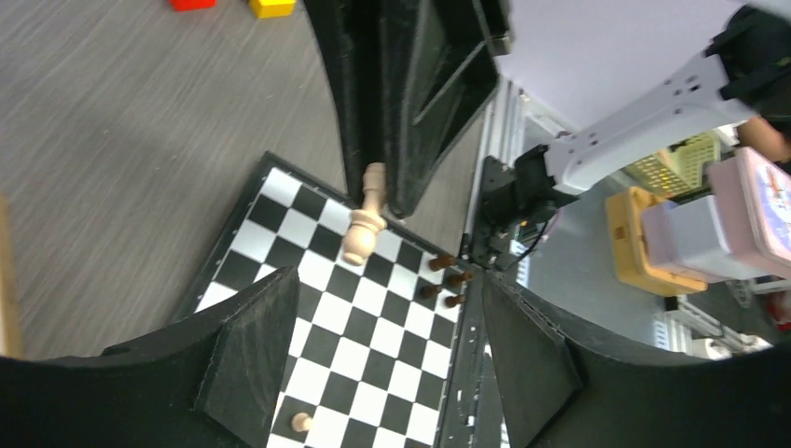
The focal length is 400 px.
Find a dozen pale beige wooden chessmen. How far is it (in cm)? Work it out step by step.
Location: (369, 223)
Endpoints: (354, 264), (385, 171)
Apparent span = √((385 − 354)² + (264 − 171)²) = 98 px
Real span ≈ 4.0 cm
Distance = focal length × real span / apparent span = 400 × 4.0 / 98 = 16.3 cm
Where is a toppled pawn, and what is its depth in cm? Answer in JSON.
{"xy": [300, 420], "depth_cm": 37.2}
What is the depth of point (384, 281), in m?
0.481
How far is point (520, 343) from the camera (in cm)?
10.5
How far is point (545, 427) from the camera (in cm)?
8.8
